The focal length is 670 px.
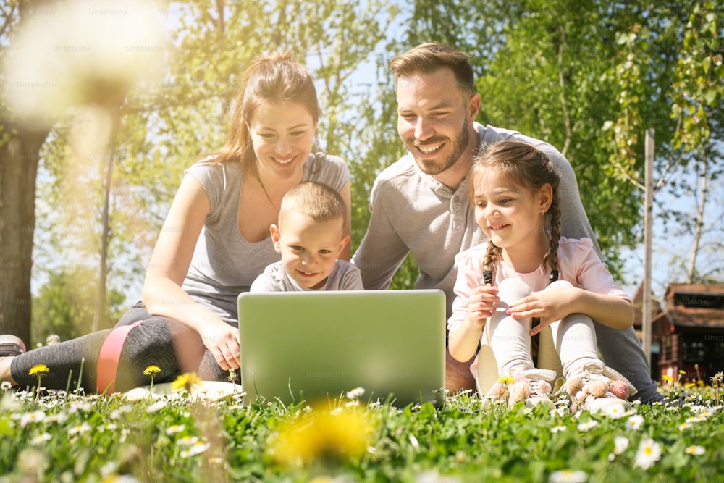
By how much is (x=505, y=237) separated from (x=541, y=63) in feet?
33.0

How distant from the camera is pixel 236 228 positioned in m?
3.91

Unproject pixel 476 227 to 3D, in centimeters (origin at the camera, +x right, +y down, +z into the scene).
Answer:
(67, -8, 389)

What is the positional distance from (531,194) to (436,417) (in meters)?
1.62

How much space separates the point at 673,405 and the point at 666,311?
41.8 feet

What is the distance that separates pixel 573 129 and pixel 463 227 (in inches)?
347

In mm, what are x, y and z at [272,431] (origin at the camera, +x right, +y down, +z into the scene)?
(-241, 514, 1809)

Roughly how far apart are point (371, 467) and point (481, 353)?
1691 millimetres

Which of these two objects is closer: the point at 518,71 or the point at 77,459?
the point at 77,459

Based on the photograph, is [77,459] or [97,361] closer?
[77,459]

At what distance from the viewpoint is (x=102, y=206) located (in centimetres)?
1217

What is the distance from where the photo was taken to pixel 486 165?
335 centimetres

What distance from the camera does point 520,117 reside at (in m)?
12.2

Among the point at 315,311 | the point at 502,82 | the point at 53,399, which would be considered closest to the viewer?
the point at 315,311

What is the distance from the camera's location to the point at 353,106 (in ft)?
36.4

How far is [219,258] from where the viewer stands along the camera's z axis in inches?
156

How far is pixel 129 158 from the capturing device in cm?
1214

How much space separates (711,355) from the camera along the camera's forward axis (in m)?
14.9

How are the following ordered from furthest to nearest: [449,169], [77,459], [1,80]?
[1,80], [449,169], [77,459]

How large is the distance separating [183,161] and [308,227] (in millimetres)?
8153

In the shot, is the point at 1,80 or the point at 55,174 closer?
the point at 1,80

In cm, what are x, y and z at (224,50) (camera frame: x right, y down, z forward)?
(-218, -303, 1063)

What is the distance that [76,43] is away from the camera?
970 centimetres
